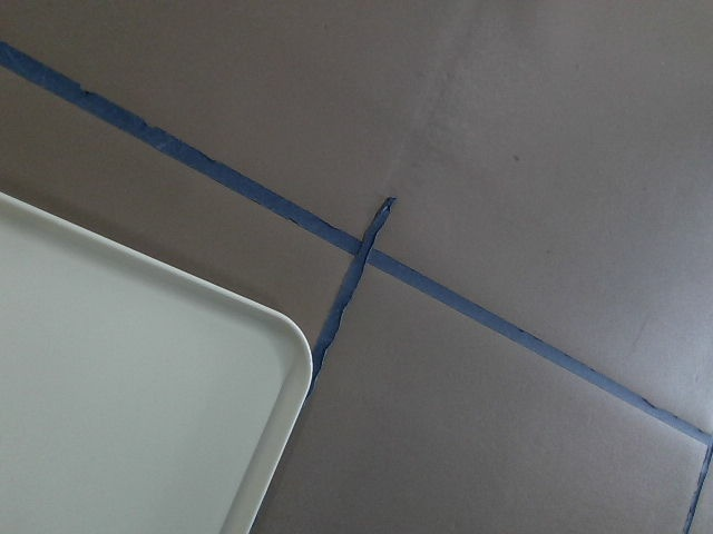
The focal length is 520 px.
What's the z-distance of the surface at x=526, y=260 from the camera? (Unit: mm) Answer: Approximately 368 millimeters.
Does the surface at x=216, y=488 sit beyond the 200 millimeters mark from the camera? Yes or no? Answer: Yes.
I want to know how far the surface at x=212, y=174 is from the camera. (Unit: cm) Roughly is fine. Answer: Approximately 27 centimeters.
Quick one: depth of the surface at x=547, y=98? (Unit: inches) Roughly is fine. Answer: Approximately 15 inches.
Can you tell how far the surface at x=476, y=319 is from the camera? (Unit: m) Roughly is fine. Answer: Approximately 0.35 meters.
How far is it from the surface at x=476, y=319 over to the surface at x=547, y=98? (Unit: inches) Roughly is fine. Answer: Approximately 7 inches.
